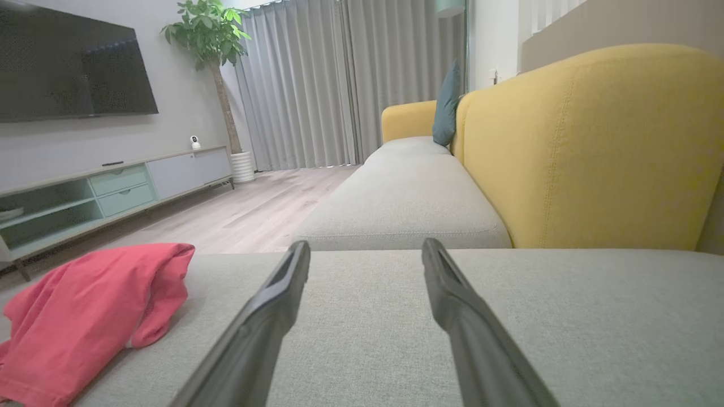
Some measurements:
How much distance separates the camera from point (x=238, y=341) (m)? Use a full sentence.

The distance from the camera to point (x=238, y=341) is 0.067m.

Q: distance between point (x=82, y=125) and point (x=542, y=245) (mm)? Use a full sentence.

Taking depth into account, point (x=82, y=125) and point (x=542, y=245) are 2983mm apart.

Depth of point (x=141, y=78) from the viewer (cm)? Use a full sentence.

The z-distance from the camera to point (x=141, y=78) is 238.9cm.

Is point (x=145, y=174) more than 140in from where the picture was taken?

No

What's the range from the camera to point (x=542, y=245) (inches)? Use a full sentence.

From the lens, point (x=542, y=245) is about 22.2in away.

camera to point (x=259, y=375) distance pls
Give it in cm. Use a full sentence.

The distance from the camera to point (x=259, y=375) is 6.6cm.

